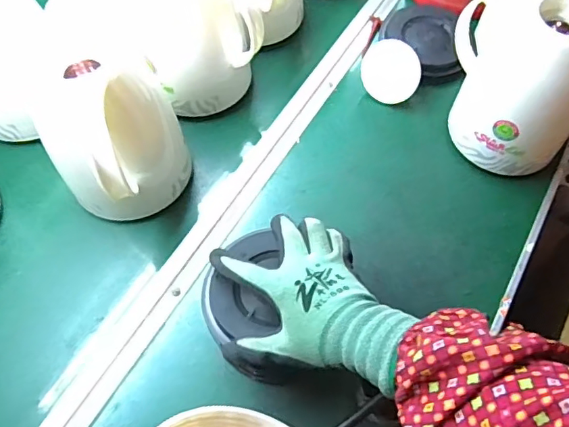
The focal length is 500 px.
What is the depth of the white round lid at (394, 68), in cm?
73.1
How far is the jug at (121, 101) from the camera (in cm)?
58.3
